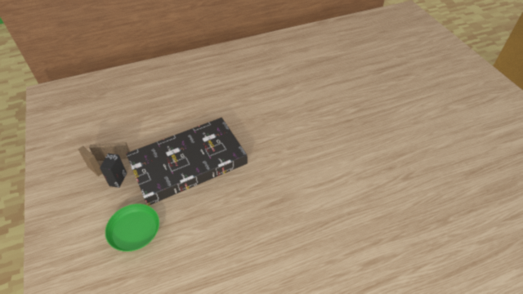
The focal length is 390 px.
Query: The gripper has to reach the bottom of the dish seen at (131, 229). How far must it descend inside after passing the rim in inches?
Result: 0.5 inches
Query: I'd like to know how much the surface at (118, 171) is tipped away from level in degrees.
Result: 90°
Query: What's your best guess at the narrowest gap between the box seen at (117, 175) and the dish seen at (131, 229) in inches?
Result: 2.3 inches
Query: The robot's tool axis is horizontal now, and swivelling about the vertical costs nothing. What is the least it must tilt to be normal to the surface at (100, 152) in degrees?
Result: 0°
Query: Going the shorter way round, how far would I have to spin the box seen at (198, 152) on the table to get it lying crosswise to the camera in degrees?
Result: 28°
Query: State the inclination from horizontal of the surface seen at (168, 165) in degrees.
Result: 0°
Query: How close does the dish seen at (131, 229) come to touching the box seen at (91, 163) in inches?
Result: 4.2 inches
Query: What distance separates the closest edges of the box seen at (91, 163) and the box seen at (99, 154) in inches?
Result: 0.3 inches
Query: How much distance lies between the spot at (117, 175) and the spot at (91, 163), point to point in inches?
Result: 2.2 inches
